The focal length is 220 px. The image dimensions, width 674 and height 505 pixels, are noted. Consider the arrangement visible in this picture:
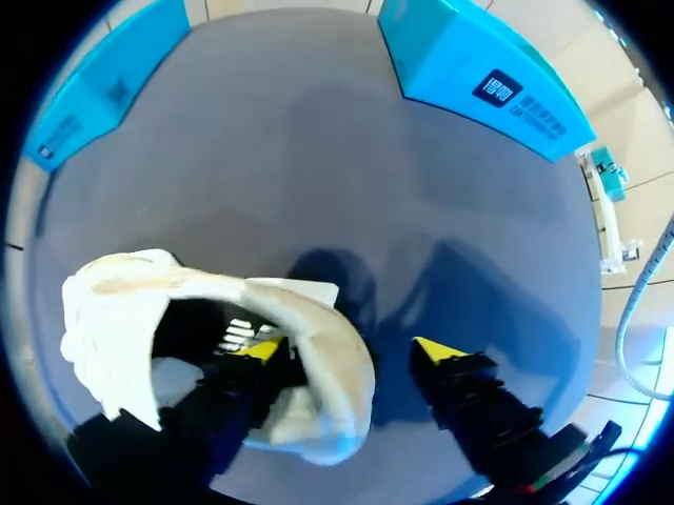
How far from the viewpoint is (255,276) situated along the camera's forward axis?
16.1 cm

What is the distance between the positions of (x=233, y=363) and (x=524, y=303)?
0.306m

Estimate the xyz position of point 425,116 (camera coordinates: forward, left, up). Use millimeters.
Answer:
(216, -89, 172)

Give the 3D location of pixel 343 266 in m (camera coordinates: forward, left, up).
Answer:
(0.176, 0.006, -0.006)

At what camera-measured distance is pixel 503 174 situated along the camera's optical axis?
0.767 feet

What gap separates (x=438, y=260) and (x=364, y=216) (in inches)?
3.13

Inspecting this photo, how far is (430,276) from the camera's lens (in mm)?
191

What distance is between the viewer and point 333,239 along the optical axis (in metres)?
0.177

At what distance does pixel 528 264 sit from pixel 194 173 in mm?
395

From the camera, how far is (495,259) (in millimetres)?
211

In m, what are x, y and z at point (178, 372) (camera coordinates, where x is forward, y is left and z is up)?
(0.130, 0.152, -0.100)

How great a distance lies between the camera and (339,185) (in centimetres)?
18.3

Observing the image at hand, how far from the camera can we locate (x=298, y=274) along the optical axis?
168mm

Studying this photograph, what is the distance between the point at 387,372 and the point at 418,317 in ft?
0.186

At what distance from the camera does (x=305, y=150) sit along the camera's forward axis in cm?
18.1

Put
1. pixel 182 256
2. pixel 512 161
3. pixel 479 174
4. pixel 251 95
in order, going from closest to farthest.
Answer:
pixel 182 256 < pixel 251 95 < pixel 479 174 < pixel 512 161

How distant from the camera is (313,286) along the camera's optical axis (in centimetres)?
16.1

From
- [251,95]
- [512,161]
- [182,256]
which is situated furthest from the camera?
[512,161]

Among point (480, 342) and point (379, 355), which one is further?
point (480, 342)

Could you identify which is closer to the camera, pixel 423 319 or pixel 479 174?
pixel 423 319

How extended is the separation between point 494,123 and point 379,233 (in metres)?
0.263

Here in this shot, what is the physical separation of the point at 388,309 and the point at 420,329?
0.038 m
